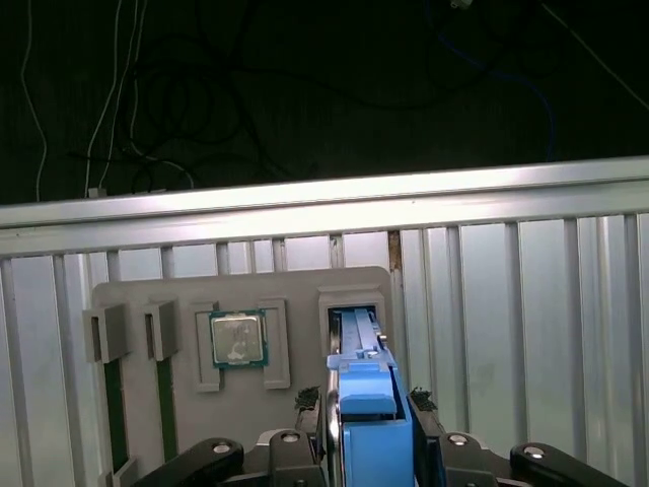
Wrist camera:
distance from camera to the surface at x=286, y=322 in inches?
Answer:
10.4 in
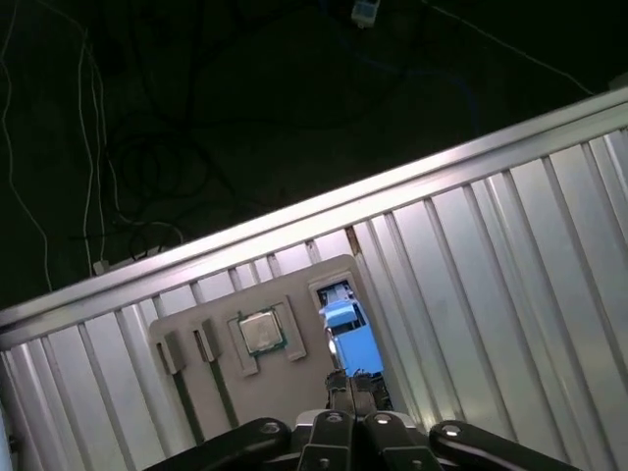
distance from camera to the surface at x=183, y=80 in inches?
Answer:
47.8 in
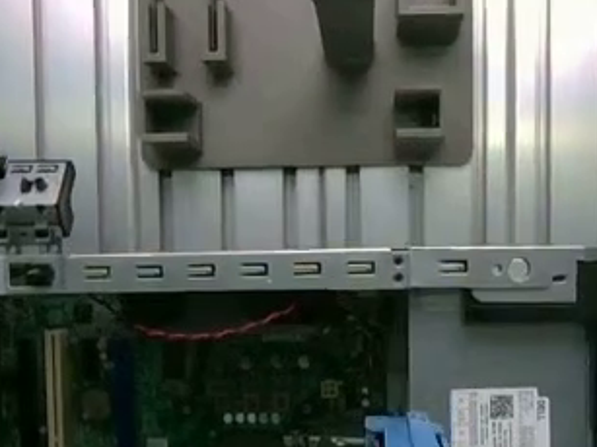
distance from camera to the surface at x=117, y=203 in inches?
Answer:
20.0 in
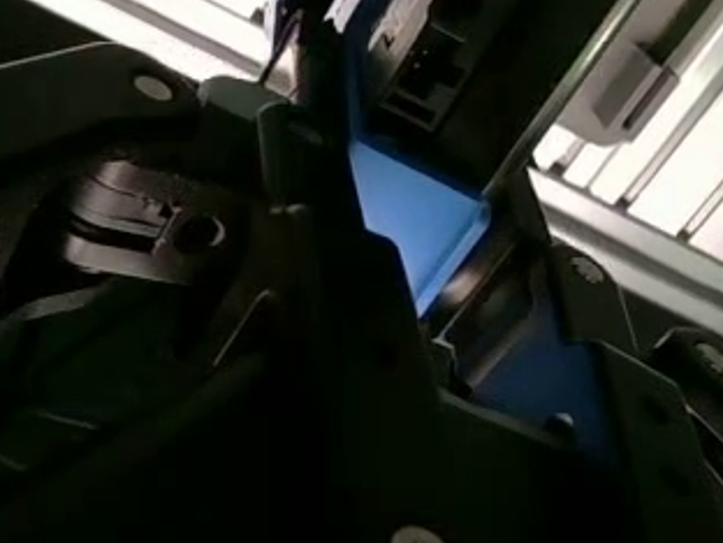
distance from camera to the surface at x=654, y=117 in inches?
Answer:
16.9 in
